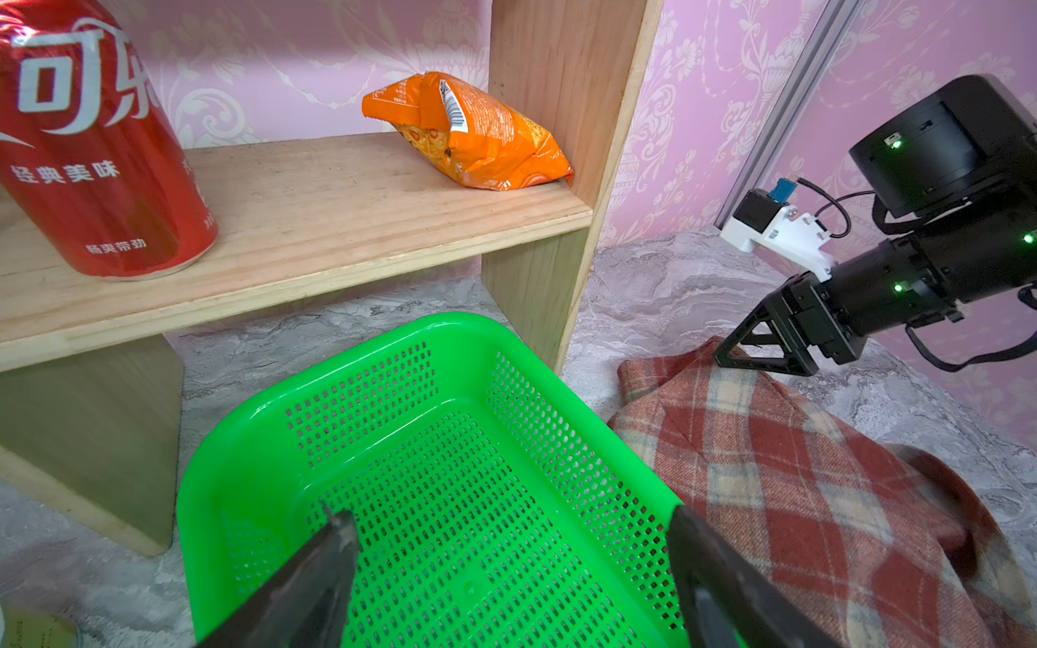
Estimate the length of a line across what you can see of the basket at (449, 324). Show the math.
Actual span ≈ 32.8 cm
Opposite edges: (183, 480), (660, 480)
Apparent span = 660 - 183 = 477 px
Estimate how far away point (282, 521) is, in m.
0.305
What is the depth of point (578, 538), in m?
0.325
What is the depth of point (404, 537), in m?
0.314
